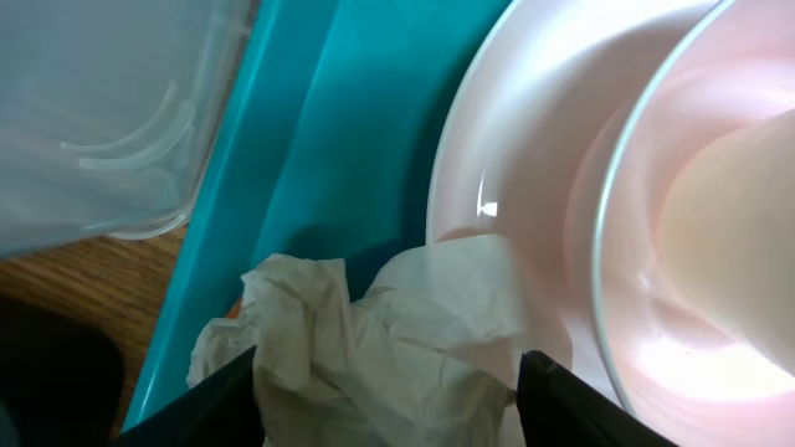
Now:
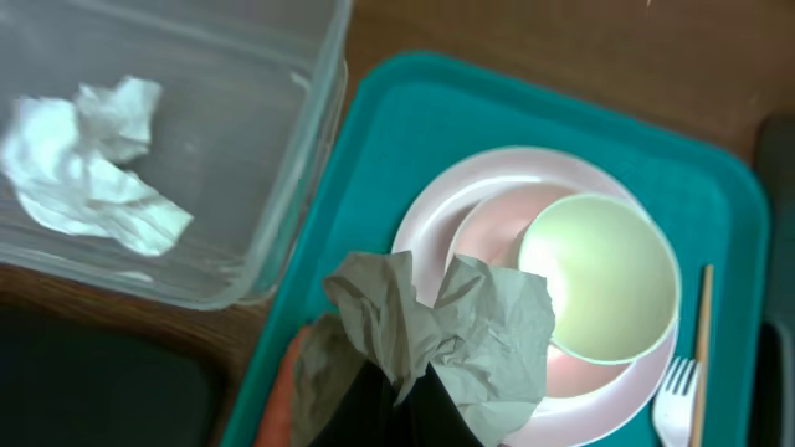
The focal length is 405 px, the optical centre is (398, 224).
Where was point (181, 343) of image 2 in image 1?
[45, 298]
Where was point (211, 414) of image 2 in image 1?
[104, 425]
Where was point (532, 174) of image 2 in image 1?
out of view
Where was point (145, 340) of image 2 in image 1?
out of view
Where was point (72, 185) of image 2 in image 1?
out of view
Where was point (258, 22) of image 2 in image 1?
out of view
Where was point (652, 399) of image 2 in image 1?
out of view
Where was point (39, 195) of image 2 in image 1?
out of view
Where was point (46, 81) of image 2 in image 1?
out of view
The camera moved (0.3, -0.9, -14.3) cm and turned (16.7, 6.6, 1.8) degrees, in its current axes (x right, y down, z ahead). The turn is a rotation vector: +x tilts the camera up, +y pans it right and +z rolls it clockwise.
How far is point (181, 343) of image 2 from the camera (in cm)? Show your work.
Same point in image 1: (45, 298)
Lens distortion: small
Corrected for the turn = (45, 298) rotated by (-16.7, -6.6, -1.8) degrees = (-93, 466)
Parallax in x = -93 − 181 = -274 px
Pixels from centre = -93 − 398 = -491 px
Depth = (focal length × move right − pixels from centre × move ahead) ÷ parallax = (405 × 0.3 − (-491) × (-14.3)) ÷ (-274) = (121.5 − 7021.3) ÷ (-274) = -6899.8 ÷ (-274) = 25.2 cm
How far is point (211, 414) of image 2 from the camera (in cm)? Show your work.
Same point in image 1: (104, 425)
Lens distortion: small
Corrected for the turn = (104, 425) rotated by (-16.7, -6.6, -1.8) degrees = (-53, 657)
Parallax in x = -53 − 211 = -264 px
Pixels from centre = -53 − 398 = -451 px
Depth = (focal length × move right − pixels from centre × move ahead) ÷ parallax = (405 × 0.3 − (-451) × (-14.3)) ÷ (-264) = (121.5 − 6449.3) ÷ (-264) = -6327.8 ÷ (-264) = 24.0 cm
